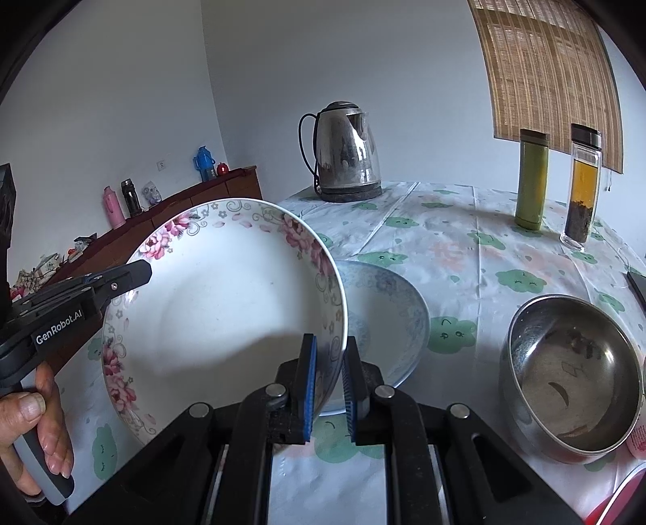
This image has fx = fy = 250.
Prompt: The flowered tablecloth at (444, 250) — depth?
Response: 31.5 centimeters

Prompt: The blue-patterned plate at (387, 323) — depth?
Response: 21.4 centimeters

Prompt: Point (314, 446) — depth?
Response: 13.7 centimeters

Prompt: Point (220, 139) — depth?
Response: 225.2 centimeters

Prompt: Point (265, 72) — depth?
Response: 159.5 centimeters

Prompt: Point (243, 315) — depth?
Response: 15.4 centimeters

